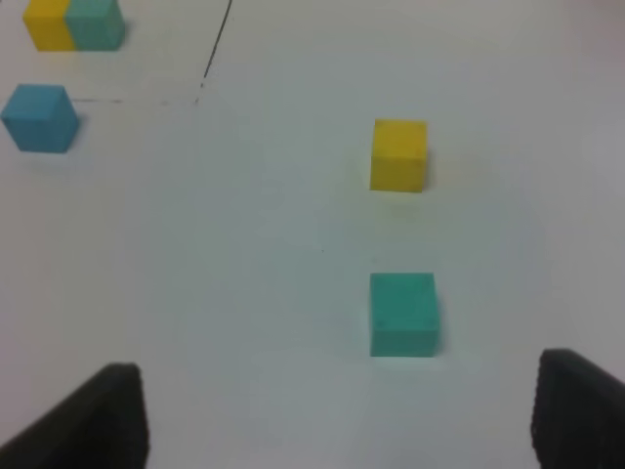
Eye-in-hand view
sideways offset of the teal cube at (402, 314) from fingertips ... right: 0.053 m
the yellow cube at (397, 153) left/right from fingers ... right: 0.062 m
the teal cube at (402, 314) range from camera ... 0.360 m
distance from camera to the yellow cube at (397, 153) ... 0.439 m
